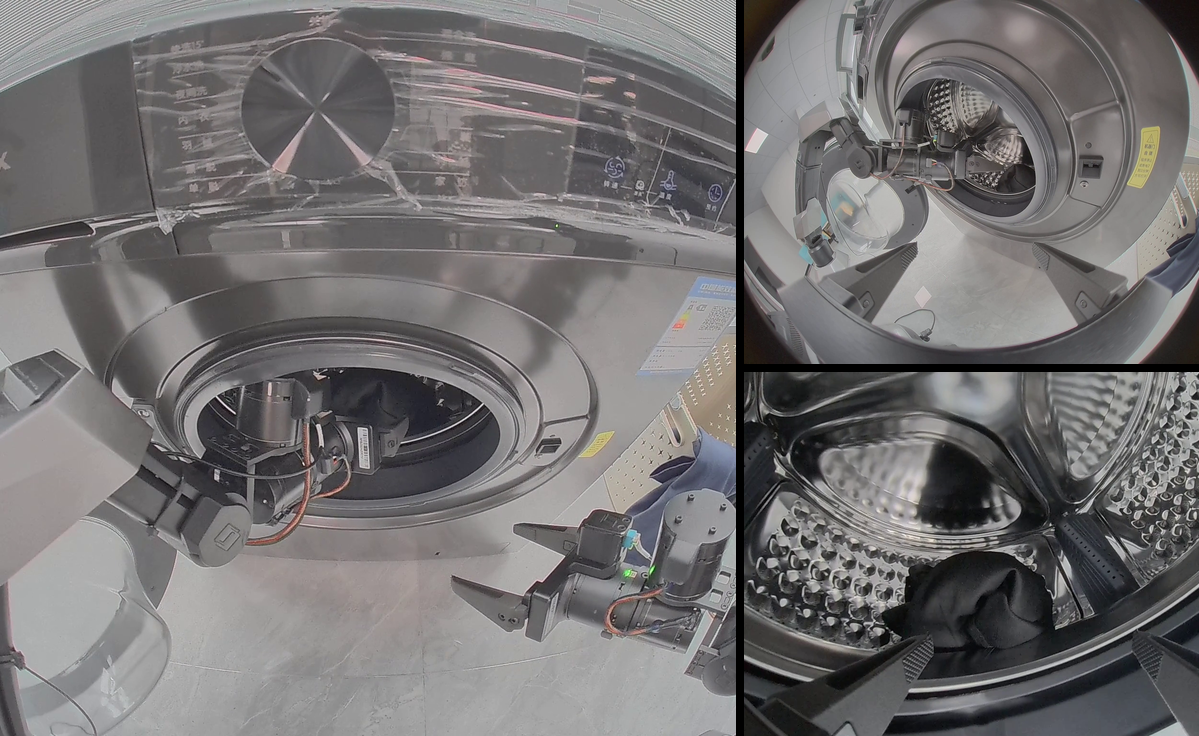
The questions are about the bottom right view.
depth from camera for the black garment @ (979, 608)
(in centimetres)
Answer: approx. 17.9cm
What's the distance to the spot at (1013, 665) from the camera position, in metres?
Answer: approx. 0.157m
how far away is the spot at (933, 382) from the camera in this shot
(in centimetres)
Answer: approx. 16.4cm
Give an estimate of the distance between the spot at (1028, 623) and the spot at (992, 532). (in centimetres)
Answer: approx. 20.1cm
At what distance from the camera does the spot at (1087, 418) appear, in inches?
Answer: approx. 8.4in
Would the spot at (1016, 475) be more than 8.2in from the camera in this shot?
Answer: yes
